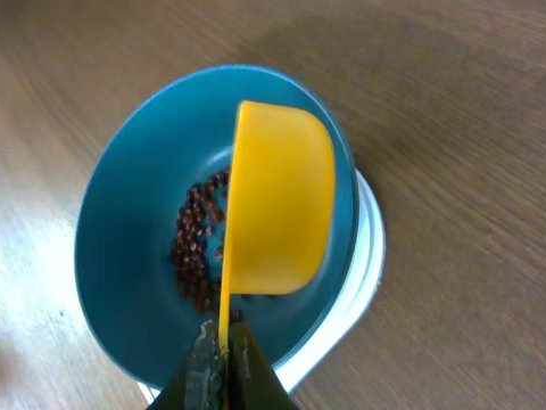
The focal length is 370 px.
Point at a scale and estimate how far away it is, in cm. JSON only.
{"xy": [362, 280], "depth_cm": 20.6}
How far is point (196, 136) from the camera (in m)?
0.250
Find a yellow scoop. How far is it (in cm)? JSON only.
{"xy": [283, 172], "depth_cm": 10.0}
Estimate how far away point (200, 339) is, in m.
0.080
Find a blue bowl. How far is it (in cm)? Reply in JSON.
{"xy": [170, 147], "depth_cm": 25.2}
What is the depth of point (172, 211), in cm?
26.7
